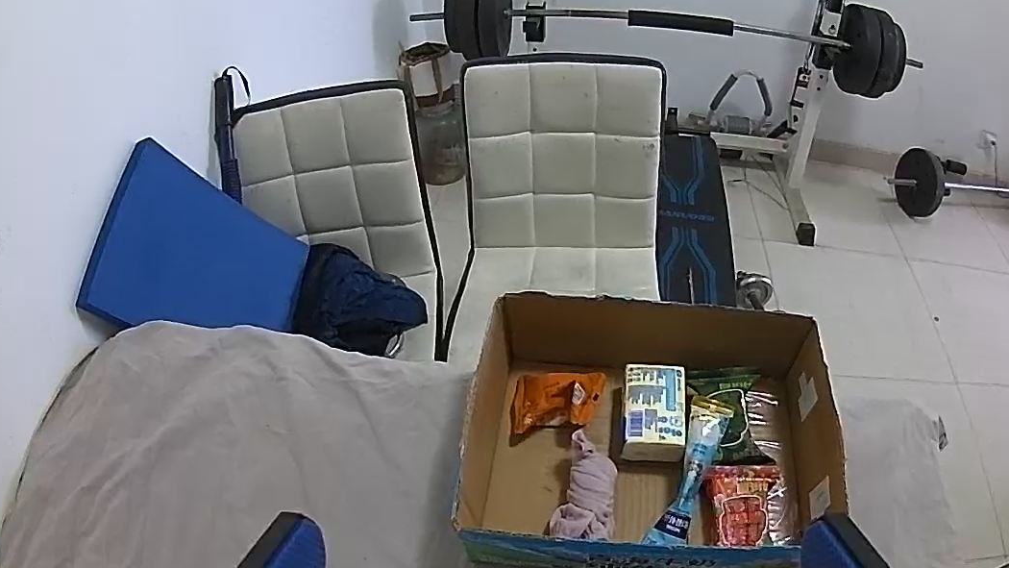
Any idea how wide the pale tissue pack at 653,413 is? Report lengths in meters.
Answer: approximately 0.062 meters
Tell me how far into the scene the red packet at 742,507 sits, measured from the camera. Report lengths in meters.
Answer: approximately 0.503 meters
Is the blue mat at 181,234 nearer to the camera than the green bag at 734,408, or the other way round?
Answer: the green bag
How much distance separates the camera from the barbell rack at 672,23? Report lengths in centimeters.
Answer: approximately 155.1 centimeters
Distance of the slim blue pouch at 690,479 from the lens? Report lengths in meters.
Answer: approximately 0.512 meters
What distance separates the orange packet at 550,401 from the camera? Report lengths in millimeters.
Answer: approximately 565 millimeters
